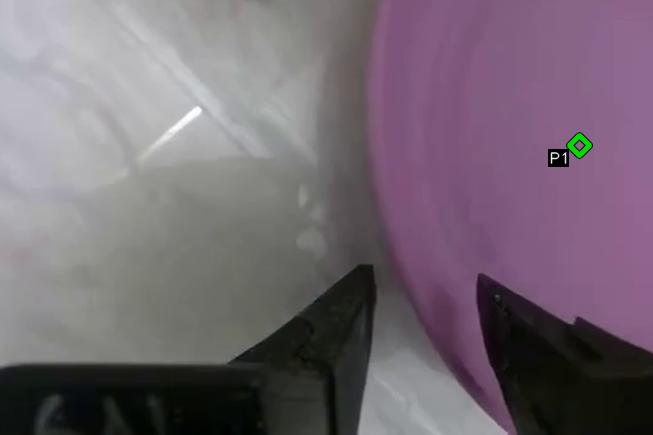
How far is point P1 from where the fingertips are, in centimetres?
My estimate: 6.9 cm.
